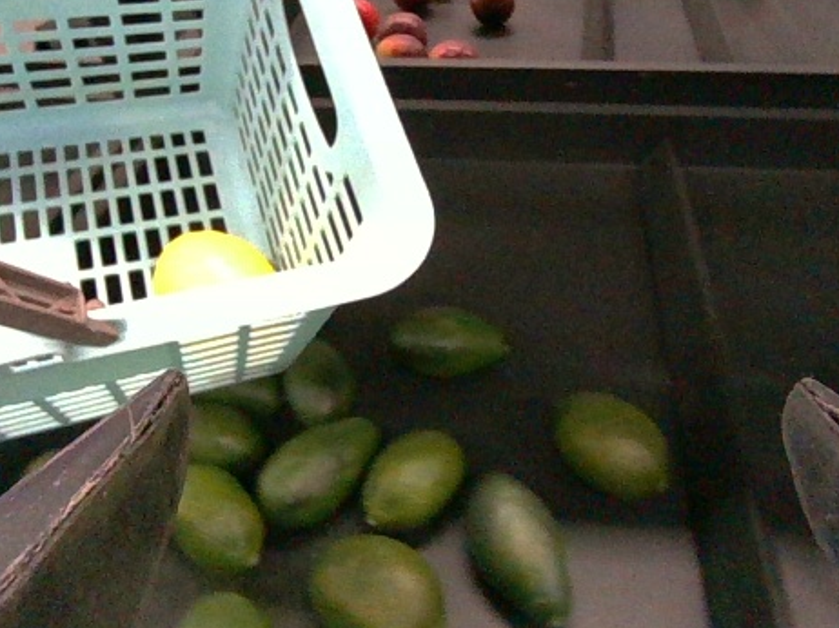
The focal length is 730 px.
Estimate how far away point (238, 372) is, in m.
0.44
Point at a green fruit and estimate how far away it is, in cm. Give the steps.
Location: (418, 478)
Opposite edges: (368, 524), (453, 439)
Apparent size = √((453 - 368)² + (524 - 439)²) = 120 px
Physical size ≈ 7.7 cm
Depth = focal length × physical size / apparent size = 730 × 7.7 / 120 = 46.8 cm
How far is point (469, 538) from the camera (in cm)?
45.9
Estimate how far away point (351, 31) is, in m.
0.33
